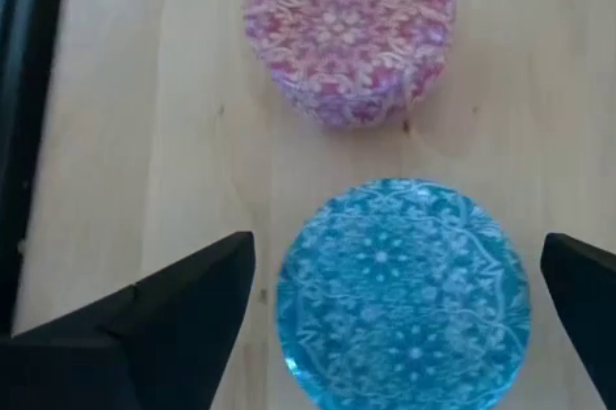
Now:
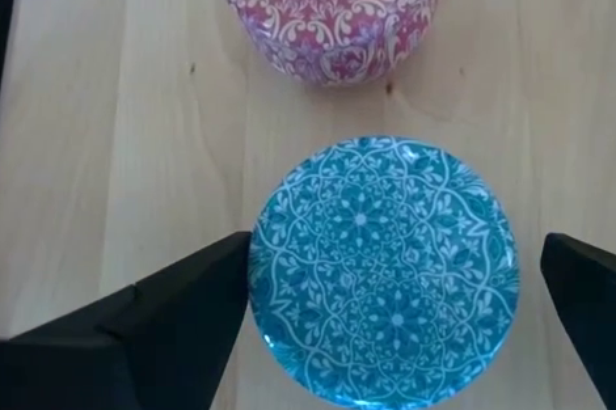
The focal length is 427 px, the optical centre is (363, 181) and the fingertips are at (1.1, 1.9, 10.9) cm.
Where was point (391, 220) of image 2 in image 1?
[410, 258]
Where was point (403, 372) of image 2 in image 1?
[419, 403]
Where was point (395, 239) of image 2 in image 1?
[413, 276]
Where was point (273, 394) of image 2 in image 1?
out of view
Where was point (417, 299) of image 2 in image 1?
[434, 334]
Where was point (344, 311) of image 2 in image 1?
[365, 343]
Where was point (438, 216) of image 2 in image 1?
[454, 256]
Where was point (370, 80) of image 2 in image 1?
[388, 122]
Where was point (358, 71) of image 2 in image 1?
[377, 115]
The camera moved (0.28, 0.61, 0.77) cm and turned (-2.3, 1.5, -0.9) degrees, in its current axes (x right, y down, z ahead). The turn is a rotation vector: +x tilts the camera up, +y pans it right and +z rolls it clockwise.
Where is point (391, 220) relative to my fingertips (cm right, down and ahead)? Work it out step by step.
Match in image 1: (410, 258)
Lens distortion: small
Without the rotation = (410, 258) rotated by (2.3, -1.5, 0.9) degrees = (397, 241)
Parallax in y = 241 - 220 = 21 px
Pixels from centre = 241 - 181 = 60 px
Depth = (focal length * move down - pixels from centre * move ahead) / parallax = (427 * 0.61 - 60 * 0.77) / 21 = (260.47 - 46.2) / 21 = 214.27 / 21 = 10.2 cm
Right of the camera = (x - centre x) * depth / focal length = (391 - 363) * 10.2 / 427 = 0.7 cm
Down from the camera = (y - centre y) * depth / focal length = (220 - 181) * 10.2 / 427 = 0.9 cm
Offset = (right, down, depth) - fingertips = (0.7, 0.9, 10.2) - (1.1, 1.9, 10.9) = (-0.4, -1.0, -0.7) cm
Between the fingers? maybe
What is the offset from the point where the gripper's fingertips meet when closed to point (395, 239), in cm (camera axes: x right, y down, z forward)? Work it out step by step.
Match in image 1: (413, 276)
Lens distortion: small
Without the rotation = (413, 276) rotated by (2.3, -1.5, 0.9) degrees = (400, 259)
Parallax in y = 259 - 239 = 20 px
Pixels from centre = 259 - 181 = 78 px
Depth = (focal length * move down - pixels from centre * move ahead) / parallax = (427 * 0.61 - 78 * 0.77) / 20 = (260.47 - 60.06) / 20 = 200.41 / 20 = 10.0 cm
Right of the camera = (x - centre x) * depth / focal length = (395 - 363) * 10.0 / 427 = 0.7 cm
Down from the camera = (y - centre y) * depth / focal length = (239 - 181) * 10.0 / 427 = 1.4 cm
Offset = (right, down, depth) - fingertips = (0.7, 1.4, 10.0) - (1.1, 1.9, 10.9) = (-0.4, -0.5, -0.9) cm
Between the fingers? yes
